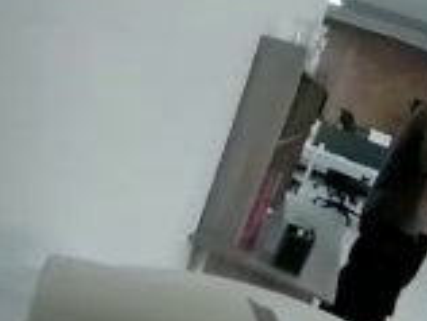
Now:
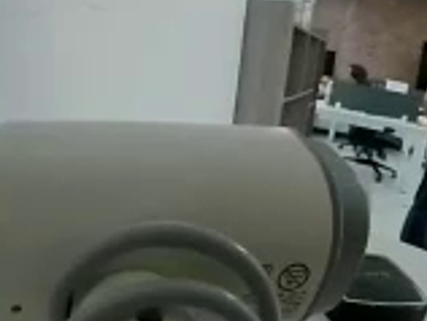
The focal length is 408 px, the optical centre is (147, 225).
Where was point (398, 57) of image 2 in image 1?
[386, 110]
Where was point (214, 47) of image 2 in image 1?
[221, 79]
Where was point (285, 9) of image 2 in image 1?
[297, 54]
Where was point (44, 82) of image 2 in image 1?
[43, 97]
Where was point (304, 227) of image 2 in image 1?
moved
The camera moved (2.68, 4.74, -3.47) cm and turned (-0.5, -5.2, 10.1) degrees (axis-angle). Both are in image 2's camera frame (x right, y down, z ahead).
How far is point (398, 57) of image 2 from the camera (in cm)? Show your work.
Match in image 1: (386, 110)
Lens distortion: too large to triangulate
Depth by eye: about 394.1 cm
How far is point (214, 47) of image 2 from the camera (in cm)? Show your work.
Match in image 1: (221, 79)
Lens distortion: too large to triangulate
Depth by eye: about 88.6 cm
